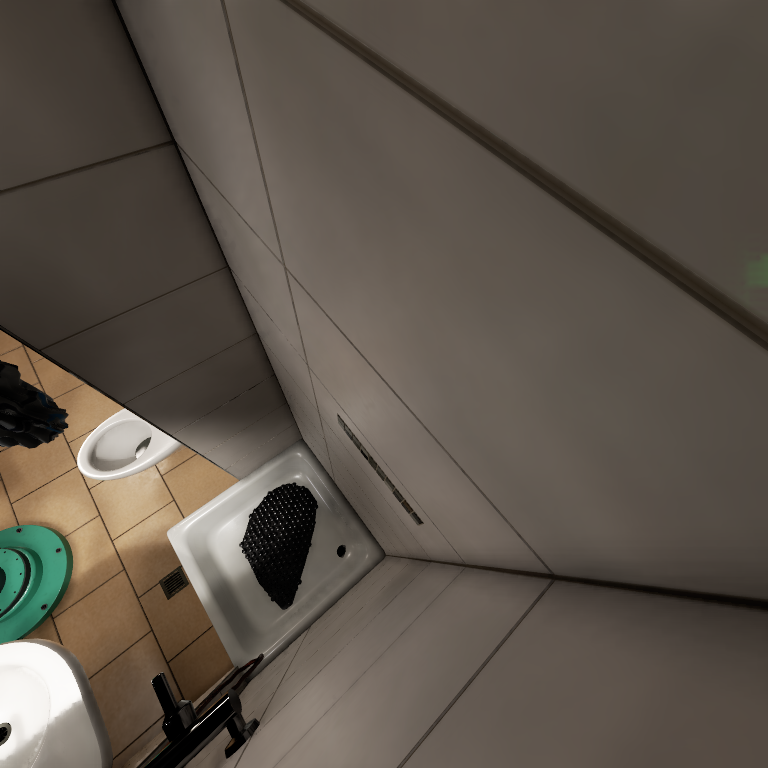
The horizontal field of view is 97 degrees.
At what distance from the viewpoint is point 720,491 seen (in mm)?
133

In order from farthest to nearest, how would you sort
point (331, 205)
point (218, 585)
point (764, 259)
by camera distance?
point (218, 585) > point (331, 205) > point (764, 259)

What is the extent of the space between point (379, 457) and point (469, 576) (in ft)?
0.73

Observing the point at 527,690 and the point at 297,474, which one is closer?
the point at 527,690

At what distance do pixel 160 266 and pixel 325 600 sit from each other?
150.4cm

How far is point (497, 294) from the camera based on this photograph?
0.555 feet

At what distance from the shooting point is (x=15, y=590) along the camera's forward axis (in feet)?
5.12

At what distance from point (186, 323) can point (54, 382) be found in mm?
2149

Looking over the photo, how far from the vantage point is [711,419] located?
0.12 m

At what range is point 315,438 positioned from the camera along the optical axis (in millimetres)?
1310

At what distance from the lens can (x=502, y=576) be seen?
0.38 m

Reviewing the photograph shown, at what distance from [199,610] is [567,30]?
2252 millimetres

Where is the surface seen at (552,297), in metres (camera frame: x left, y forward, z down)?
(-0.073, 0.145, -0.037)

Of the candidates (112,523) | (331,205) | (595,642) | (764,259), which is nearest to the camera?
(764,259)

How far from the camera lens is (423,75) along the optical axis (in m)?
0.14

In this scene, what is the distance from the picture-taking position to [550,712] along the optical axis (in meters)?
0.18

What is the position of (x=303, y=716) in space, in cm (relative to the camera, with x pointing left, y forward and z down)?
(11.6, 48.5, 47.8)

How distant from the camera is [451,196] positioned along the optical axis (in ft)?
0.52

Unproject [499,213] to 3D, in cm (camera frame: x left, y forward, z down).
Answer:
(-4.9, 14.4, -7.3)

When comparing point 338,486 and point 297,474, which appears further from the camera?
point 297,474

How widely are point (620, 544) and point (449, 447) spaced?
149 mm

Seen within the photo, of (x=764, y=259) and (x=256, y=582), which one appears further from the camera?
(x=256, y=582)

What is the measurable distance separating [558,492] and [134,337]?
2.732 feet
